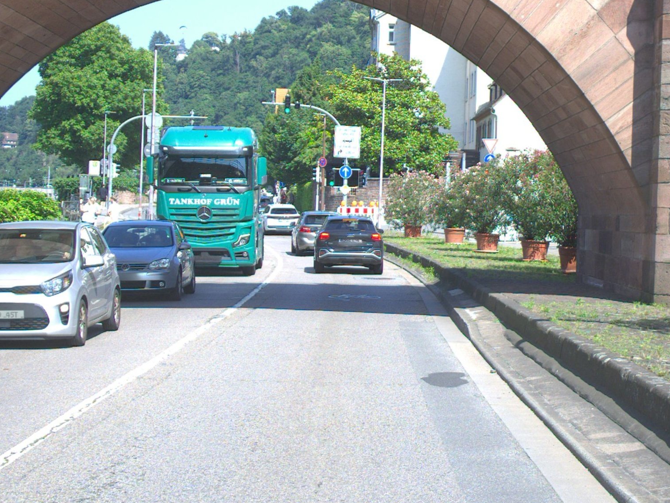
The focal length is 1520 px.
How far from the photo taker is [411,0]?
996 inches

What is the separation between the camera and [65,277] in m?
17.7

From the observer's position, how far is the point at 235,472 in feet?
30.2

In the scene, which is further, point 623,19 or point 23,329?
point 623,19

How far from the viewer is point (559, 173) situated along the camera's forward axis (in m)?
32.9

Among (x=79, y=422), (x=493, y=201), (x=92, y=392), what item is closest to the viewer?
(x=79, y=422)

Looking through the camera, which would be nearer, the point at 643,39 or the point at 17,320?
the point at 17,320

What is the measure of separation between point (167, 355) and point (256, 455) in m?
7.01

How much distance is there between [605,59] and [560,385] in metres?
7.98

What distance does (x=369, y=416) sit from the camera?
471 inches

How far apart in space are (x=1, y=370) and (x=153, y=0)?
1331 centimetres

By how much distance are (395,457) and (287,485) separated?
4.35 feet

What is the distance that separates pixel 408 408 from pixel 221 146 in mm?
25694

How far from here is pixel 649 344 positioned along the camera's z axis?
1398cm

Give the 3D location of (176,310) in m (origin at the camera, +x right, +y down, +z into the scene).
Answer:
(-2.56, 0.94, 24.58)

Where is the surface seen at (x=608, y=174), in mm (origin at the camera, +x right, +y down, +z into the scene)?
(4289, -1195, 23754)

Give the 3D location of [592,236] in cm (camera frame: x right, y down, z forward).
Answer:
(465, -26, 2741)

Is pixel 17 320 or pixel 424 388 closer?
pixel 424 388

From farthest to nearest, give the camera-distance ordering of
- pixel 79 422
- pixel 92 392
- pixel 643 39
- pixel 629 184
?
pixel 629 184, pixel 643 39, pixel 92 392, pixel 79 422

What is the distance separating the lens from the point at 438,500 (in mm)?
8395

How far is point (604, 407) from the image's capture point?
11838 mm

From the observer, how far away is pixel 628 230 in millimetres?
23333

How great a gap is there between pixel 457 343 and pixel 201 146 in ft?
64.2
